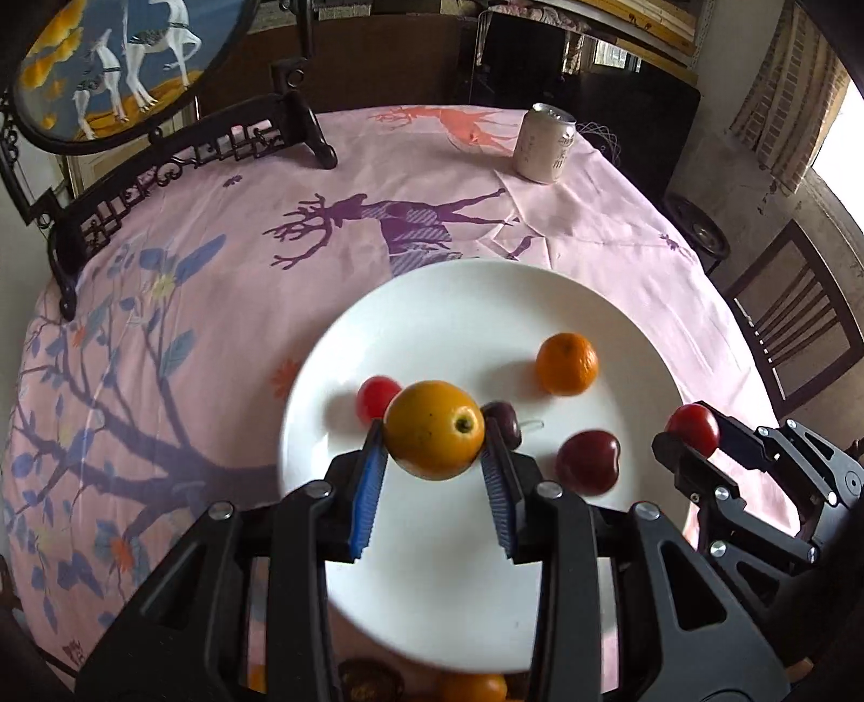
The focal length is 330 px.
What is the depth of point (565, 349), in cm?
18.5
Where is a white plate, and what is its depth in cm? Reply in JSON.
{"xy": [433, 588], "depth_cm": 14.1}
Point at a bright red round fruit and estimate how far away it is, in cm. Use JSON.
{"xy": [694, 425], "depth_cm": 12.1}
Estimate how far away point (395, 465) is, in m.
0.176
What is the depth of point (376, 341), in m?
0.199
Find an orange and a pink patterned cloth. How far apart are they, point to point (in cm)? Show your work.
Orange: at (568, 366), depth ≈ 18.2 cm
Pink patterned cloth: at (217, 259), depth ≈ 24.1 cm
Difference across the image ≈ 28.2 cm
Depth difference = 24.1 − 18.2 = 5.9 cm
Straight-line distance = √(difference across the image² + depth difference²) = √(28.2² + 5.9²) = 28.8 cm
